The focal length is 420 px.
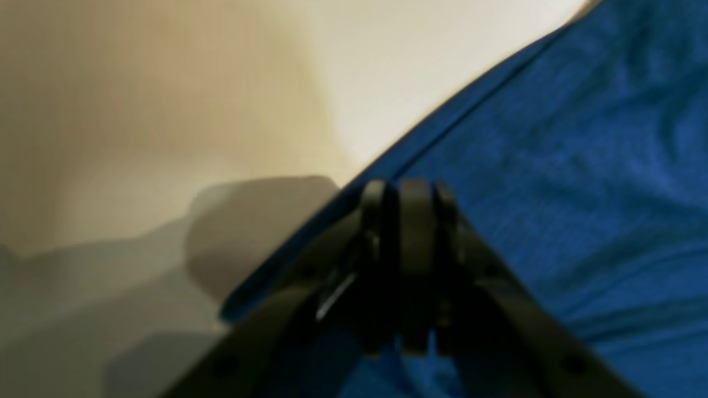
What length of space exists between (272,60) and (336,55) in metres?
0.021

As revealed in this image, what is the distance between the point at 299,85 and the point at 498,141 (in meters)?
0.085

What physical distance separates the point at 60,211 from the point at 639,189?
0.240 m

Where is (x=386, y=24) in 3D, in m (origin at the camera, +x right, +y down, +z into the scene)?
(0.012, -0.061, 0.150)

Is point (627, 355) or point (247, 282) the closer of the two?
point (247, 282)

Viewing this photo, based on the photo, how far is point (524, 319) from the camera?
0.066 meters

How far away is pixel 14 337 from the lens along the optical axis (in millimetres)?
115

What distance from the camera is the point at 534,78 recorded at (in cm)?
17.4

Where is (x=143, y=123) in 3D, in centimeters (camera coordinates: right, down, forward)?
(-5.9, -2.1, 12.7)

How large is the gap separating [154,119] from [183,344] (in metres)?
0.066

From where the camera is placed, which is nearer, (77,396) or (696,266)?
(77,396)

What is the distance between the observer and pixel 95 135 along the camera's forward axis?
4.84 inches

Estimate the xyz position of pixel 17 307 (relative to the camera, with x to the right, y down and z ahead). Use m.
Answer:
(-0.086, 0.029, 0.115)

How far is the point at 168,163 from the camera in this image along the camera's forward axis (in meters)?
0.128

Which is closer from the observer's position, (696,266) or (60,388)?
(60,388)

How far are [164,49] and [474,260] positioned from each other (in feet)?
0.349

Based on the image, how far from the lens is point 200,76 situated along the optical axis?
0.431ft

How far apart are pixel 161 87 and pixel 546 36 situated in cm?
15.1

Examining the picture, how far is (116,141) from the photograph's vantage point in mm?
124

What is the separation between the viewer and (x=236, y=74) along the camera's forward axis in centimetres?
13.4

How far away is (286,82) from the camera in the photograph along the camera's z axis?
13.9 centimetres
